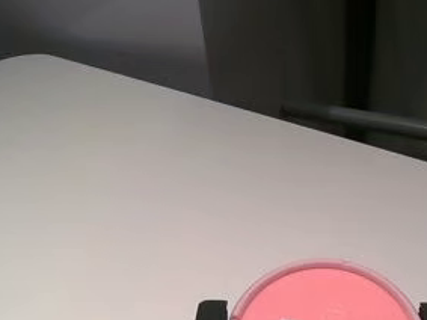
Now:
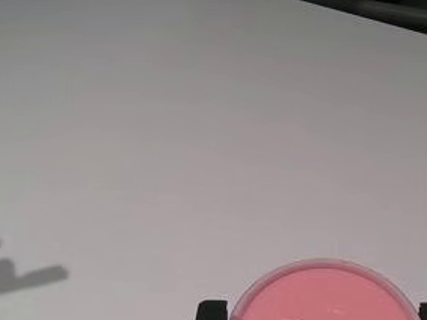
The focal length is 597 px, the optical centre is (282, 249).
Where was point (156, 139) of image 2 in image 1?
[139, 249]
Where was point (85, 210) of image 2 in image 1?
[74, 317]
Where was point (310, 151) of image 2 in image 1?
[277, 259]
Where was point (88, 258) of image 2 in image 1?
out of view
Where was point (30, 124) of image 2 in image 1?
[26, 235]
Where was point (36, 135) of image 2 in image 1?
[31, 245]
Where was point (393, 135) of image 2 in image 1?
[351, 243]
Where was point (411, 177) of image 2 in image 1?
hidden
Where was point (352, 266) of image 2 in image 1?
moved
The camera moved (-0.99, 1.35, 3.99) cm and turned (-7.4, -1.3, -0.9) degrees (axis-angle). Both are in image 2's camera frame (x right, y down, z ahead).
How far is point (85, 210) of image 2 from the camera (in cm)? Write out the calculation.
Match in image 1: (74, 317)
Lens distortion: small
Without the rotation = (74, 317) rotated by (7.4, 1.3, 0.9) degrees = (90, 236)
Shift in y = 236 − 210 = 26 px
Pixels from centre = 236 − 249 = -13 px
Depth = (focal length × move down − pixels from centre × move ahead) ÷ shift = (597 × 1.35 − (-13) × 3.99) ÷ 26 = (805.95 − (-51.87)) ÷ 26 = 857.82 ÷ 26 = 33.0 cm
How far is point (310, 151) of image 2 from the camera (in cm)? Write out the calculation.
Match in image 1: (277, 259)
Lens distortion: small
Without the rotation = (277, 259) rotated by (7.4, 1.3, 0.9) degrees = (291, 182)
Shift in y = 182 − 151 = 31 px
Pixels from centre = 182 − 249 = -67 px
Depth = (focal length × move down − pixels from centre × move ahead) ÷ shift = (597 × 1.35 − (-67) × 3.99) ÷ 31 = (805.95 − (-267.33)) ÷ 31 = 1073.28 ÷ 31 = 34.6 cm
